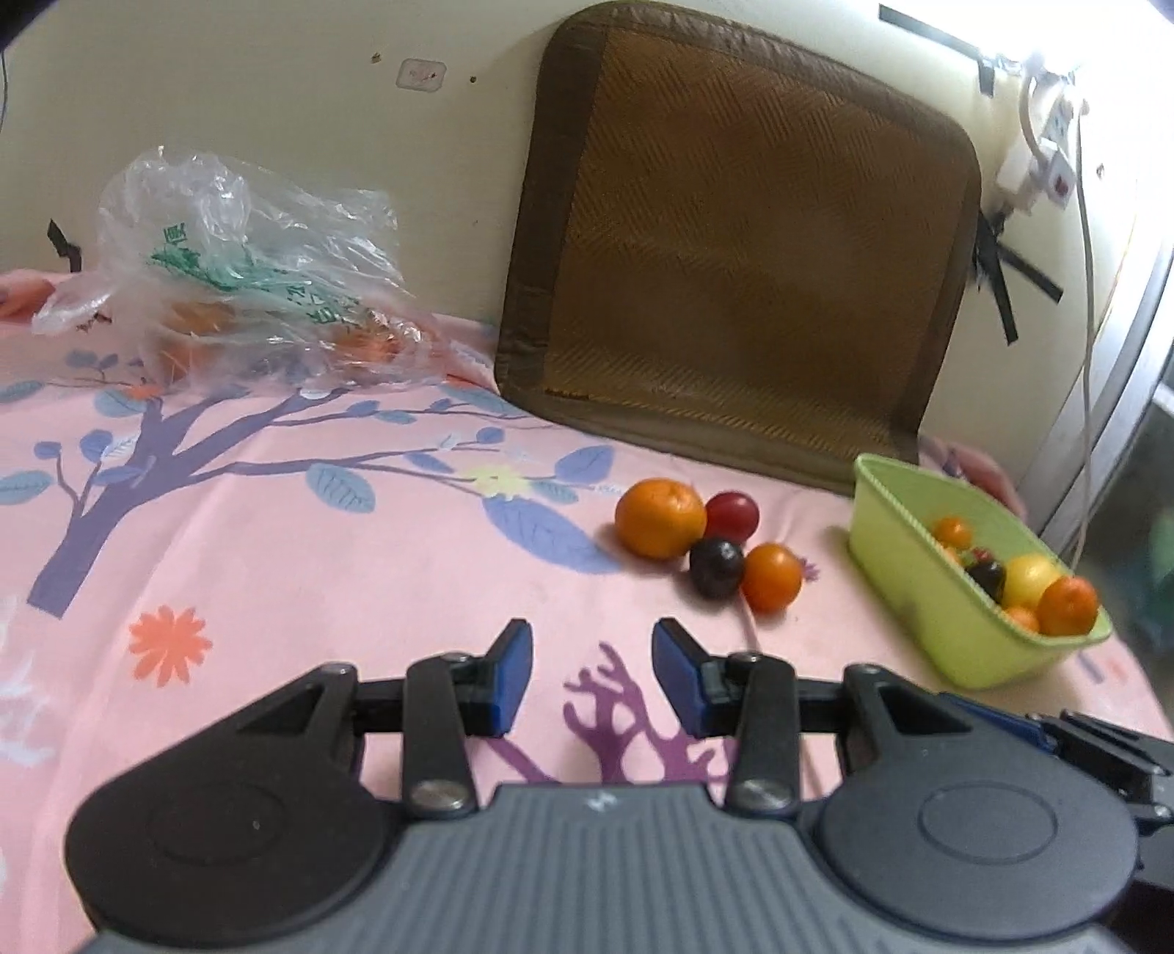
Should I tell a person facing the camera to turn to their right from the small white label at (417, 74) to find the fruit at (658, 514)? no
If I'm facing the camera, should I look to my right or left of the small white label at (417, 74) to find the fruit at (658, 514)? left
